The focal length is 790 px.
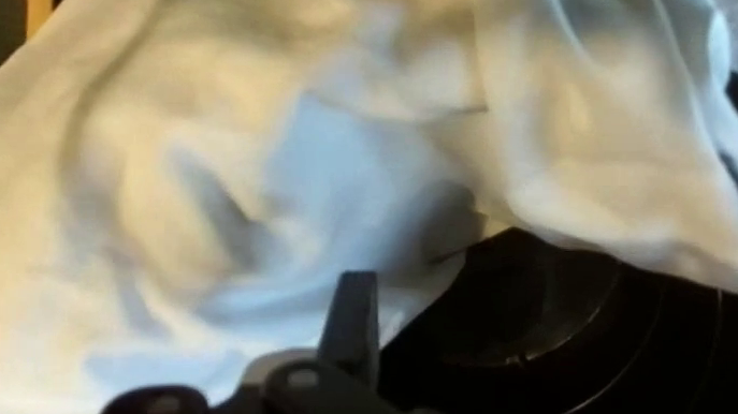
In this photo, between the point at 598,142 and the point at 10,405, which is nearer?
the point at 598,142

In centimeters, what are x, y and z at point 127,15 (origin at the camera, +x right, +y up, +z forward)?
(-4.8, 3.8, 16.3)

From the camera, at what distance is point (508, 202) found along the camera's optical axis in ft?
0.530

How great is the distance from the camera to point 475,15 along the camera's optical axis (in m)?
0.141

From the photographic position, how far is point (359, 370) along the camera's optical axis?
5.09 inches

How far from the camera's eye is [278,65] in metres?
0.148

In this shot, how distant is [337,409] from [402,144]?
72mm

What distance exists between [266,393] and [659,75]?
8.4 cm

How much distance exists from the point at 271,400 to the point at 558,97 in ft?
0.239

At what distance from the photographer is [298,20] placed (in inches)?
5.97

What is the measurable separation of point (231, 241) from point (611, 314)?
32.2 centimetres

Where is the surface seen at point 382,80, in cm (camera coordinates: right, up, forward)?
(0.3, 2.4, 14.8)

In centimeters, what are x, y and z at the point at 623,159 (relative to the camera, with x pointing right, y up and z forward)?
(4.7, 0.9, 14.3)

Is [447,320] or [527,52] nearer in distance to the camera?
[527,52]

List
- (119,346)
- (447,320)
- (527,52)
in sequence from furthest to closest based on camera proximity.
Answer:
(447,320)
(119,346)
(527,52)

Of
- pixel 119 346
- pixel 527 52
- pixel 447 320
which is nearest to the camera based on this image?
pixel 527 52

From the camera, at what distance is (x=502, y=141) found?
0.148 metres

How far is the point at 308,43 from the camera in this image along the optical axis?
0.149m

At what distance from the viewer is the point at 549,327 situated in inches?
17.53

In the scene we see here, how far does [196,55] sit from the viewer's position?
0.152 metres

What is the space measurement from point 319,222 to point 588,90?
0.221 ft

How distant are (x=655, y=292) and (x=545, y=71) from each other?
313 millimetres
